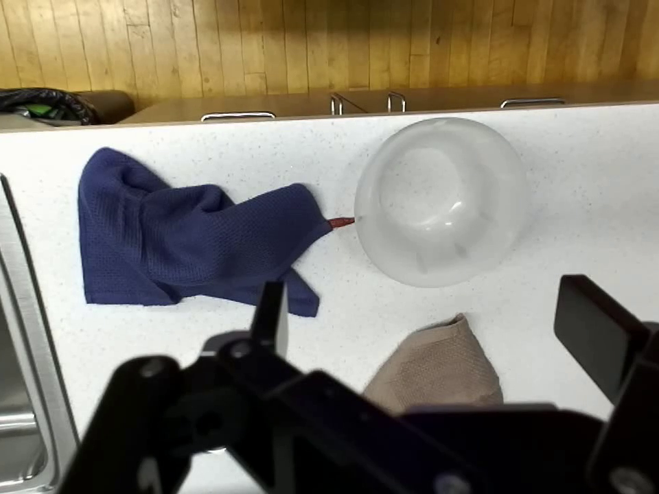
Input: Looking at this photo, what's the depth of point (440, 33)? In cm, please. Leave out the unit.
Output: 141.0
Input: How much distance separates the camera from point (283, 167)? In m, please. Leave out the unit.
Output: 0.609
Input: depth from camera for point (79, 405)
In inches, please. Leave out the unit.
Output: 27.3
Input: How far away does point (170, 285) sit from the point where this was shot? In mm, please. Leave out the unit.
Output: 619
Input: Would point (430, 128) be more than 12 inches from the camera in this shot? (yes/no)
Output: yes
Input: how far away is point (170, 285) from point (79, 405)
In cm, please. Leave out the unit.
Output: 23.9
